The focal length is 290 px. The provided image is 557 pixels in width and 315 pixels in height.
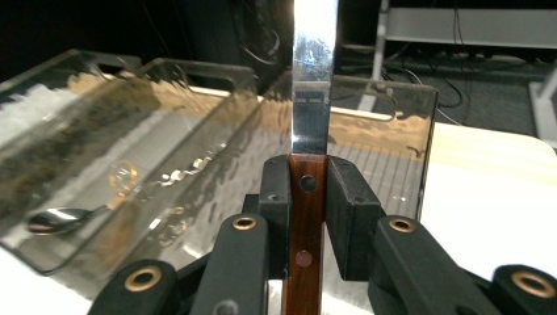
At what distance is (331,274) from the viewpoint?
224 millimetres

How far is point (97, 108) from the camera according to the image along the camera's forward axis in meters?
0.33

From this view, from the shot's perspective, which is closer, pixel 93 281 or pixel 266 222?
pixel 266 222

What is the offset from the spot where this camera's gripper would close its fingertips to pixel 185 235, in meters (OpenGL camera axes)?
(-0.079, -0.053, -0.103)

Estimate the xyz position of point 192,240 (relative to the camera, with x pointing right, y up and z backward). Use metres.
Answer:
(-0.068, -0.066, -0.224)

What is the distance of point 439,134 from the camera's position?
324 mm

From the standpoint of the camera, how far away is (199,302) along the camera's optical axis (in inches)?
1.83

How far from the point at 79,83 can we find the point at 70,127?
209 mm

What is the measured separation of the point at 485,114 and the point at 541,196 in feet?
3.96

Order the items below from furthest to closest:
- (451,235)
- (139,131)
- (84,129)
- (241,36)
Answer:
1. (241,36)
2. (139,131)
3. (84,129)
4. (451,235)

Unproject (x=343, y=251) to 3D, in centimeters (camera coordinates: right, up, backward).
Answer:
(1.7, -2.5, -7.5)

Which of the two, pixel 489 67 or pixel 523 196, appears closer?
pixel 523 196

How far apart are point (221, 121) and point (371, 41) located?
154.8cm

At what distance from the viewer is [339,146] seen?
0.33m

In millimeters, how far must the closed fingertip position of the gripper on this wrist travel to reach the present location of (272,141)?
206

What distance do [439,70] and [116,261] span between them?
5.604ft

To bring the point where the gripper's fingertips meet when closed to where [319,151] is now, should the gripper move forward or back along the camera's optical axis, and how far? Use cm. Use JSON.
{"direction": "back", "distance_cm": 2.1}

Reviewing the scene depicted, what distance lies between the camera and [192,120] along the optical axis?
401 millimetres

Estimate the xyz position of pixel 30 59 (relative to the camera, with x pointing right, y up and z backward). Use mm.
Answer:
(-898, 354, -1030)

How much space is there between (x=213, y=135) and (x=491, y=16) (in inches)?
55.89

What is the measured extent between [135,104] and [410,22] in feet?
4.26

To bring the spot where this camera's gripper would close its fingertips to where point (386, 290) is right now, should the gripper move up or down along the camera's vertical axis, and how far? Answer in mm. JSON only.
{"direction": "down", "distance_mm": 24}

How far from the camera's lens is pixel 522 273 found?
55 millimetres

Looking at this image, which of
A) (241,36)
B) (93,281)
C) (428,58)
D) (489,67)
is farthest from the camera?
(428,58)

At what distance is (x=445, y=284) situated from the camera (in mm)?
50

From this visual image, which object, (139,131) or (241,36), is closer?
(139,131)

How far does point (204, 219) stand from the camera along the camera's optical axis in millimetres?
233
